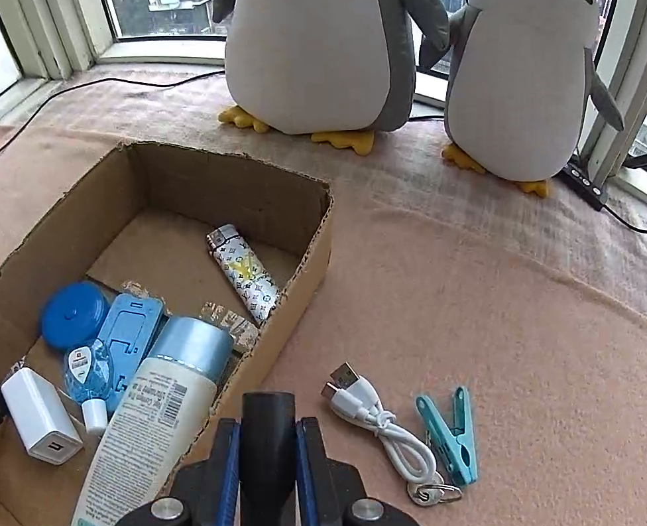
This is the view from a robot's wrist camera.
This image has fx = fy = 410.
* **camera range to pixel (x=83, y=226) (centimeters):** 22.8
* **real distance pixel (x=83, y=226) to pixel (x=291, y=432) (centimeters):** 20.2
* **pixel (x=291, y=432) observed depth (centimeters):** 10.9
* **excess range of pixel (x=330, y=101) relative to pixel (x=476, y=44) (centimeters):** 5.6
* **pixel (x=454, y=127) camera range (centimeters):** 30.9
